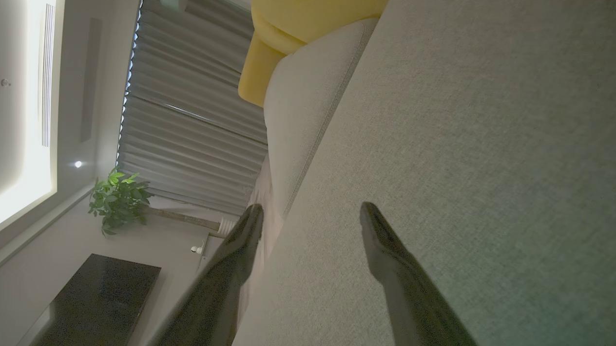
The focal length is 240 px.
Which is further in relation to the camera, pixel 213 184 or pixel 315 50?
pixel 213 184

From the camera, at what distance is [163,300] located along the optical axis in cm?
235.8

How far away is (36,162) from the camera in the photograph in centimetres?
253.3

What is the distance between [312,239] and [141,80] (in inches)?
154.14

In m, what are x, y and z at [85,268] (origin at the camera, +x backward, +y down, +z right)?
(-2.253, 0.947, -2.222)

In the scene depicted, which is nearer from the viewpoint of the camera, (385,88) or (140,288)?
(385,88)

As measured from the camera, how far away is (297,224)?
0.355 meters

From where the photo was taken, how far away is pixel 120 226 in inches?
115.83

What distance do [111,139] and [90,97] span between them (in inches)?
24.42

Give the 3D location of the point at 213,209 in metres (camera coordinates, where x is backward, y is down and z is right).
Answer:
(-4.105, 0.641, -1.626)

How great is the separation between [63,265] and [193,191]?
188.7 centimetres

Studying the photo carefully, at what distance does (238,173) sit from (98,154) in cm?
198.2

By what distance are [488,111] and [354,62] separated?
44.0cm

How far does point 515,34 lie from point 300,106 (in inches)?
24.19

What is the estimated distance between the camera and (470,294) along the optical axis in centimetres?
11.7

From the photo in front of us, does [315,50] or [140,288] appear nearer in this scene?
[315,50]

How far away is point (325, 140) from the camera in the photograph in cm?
38.3

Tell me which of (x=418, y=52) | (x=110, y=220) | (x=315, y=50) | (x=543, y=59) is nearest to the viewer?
(x=543, y=59)

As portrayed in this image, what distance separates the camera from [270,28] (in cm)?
152.5

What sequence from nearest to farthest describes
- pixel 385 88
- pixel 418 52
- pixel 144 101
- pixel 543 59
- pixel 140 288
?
pixel 543 59 → pixel 418 52 → pixel 385 88 → pixel 140 288 → pixel 144 101

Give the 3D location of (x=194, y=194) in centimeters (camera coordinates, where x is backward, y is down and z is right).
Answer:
(-394.9, 35.7, -187.3)

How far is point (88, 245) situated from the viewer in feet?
8.366

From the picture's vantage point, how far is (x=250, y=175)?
400.0 cm
